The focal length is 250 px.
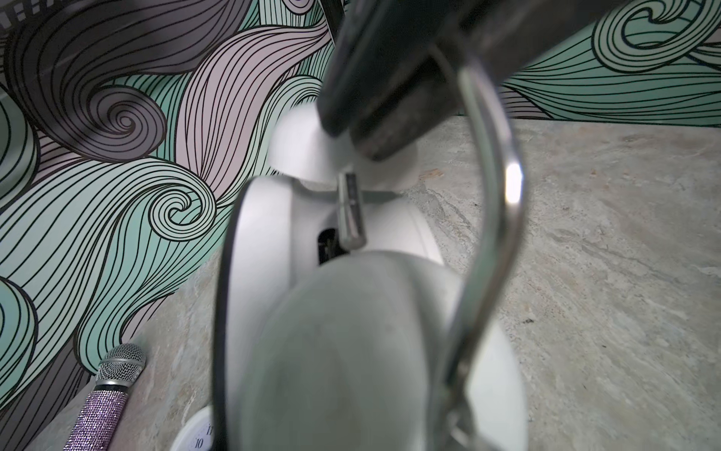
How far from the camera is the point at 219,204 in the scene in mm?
497

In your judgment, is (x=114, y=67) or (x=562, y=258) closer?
(x=562, y=258)

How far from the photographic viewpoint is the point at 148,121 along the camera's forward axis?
0.391m

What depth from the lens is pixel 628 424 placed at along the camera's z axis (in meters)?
0.183

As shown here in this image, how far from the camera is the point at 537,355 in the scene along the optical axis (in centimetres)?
22.5

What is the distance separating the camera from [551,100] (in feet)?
1.374

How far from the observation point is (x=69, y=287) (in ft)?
1.233

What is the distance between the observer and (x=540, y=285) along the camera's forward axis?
10.09 inches

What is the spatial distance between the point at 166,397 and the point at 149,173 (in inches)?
12.37

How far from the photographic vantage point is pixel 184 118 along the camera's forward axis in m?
0.421

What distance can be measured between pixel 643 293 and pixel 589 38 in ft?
1.087

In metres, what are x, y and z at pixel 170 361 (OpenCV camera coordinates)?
(-0.268, 0.178, 0.366)

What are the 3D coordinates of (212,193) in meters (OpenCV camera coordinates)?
(-0.274, -0.065, 0.484)

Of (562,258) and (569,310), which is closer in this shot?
(569,310)

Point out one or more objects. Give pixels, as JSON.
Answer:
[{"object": "shiny wire handle", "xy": [492, 164]}, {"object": "little metal hammer", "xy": [352, 211]}]

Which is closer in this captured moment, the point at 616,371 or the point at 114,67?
the point at 616,371

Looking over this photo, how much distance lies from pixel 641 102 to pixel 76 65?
76.9 centimetres

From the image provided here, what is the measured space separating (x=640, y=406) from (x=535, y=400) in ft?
0.218
